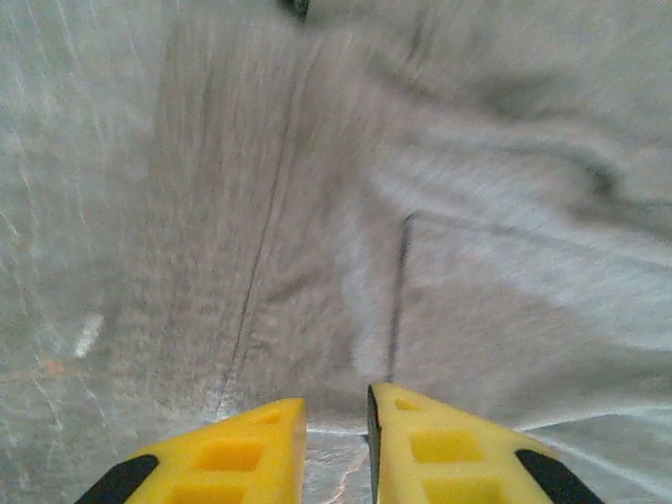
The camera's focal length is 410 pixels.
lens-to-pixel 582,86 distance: 7.9 inches
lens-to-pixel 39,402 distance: 7.7 inches
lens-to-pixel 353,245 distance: 8.0 inches
